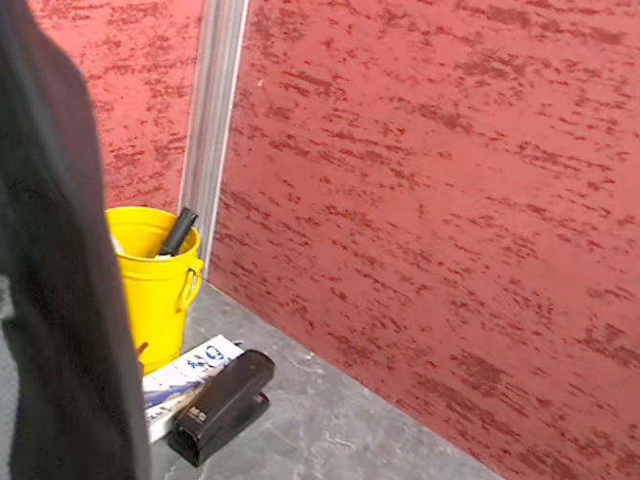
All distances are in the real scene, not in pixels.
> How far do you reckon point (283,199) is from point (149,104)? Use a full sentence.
A straight line from point (283,199) to point (149,104) would be 17.3 cm long.
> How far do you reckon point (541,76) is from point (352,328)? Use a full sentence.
A straight line from point (541,76) to point (352,328) would be 27.6 cm long.
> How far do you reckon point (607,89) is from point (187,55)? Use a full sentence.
A straight line from point (607,89) to point (187,55) would be 37.0 cm long.
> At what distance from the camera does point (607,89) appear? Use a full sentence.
The distance from the camera to point (607,89) is 53.4 cm.
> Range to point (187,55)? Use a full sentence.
The estimated depth of point (187,55) from the camera is 68.5 cm.
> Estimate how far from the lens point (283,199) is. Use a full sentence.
Relative to the camera, point (283,199) sits at a depth of 71.6 cm.
